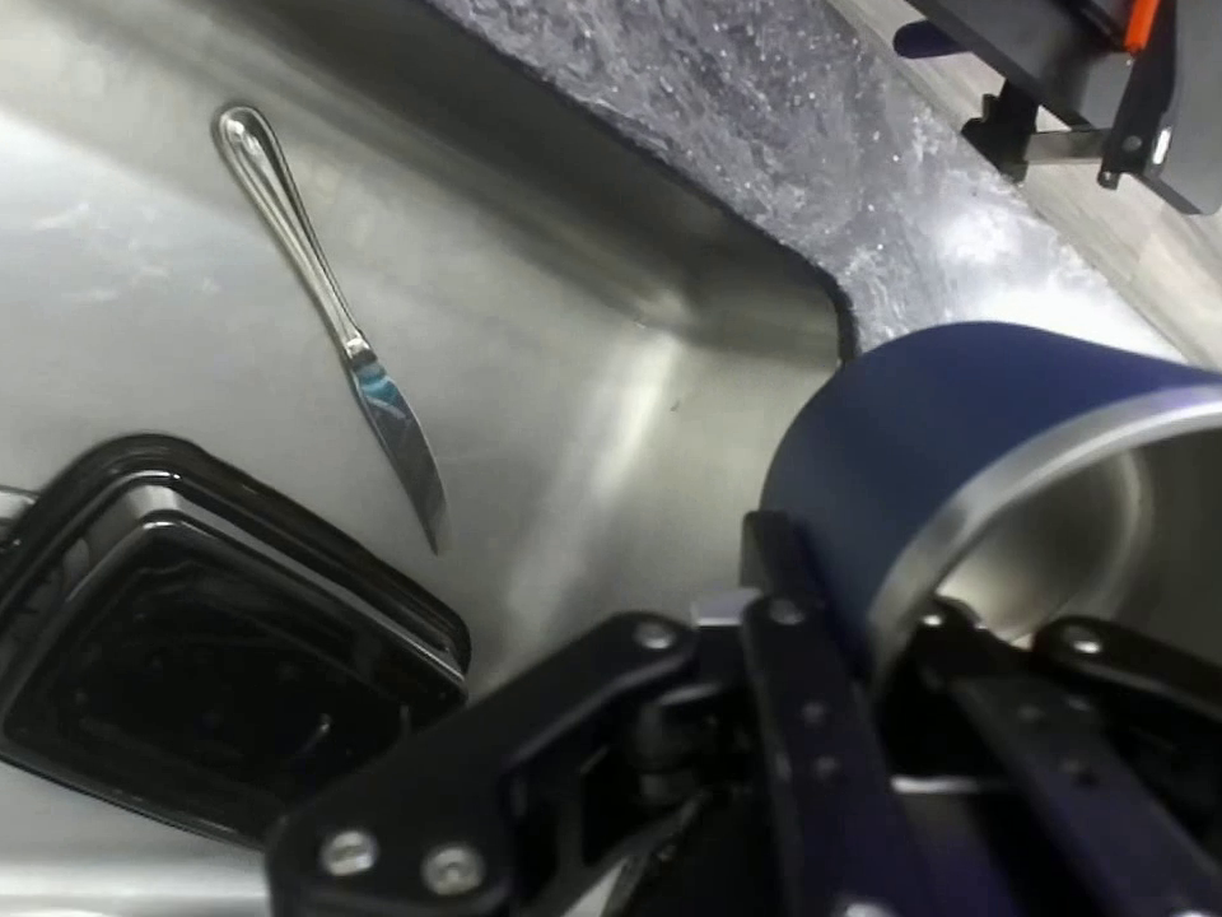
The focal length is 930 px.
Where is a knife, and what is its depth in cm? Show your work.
Pixel: (335, 301)
Opposite edges: (228, 105), (442, 534)
Span in pixels = sqrt((442 - 228)^2 + (534 - 105)^2) = 479 px
Actual span ≈ 21.7 cm
Depth = focal length * actual span / span in pixels = 930 * 21.7 / 479 = 42.1 cm
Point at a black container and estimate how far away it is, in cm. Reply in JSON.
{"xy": [220, 661], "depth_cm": 39.1}
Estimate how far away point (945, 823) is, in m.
0.091
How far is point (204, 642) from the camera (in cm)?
38.6
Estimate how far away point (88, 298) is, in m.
0.376
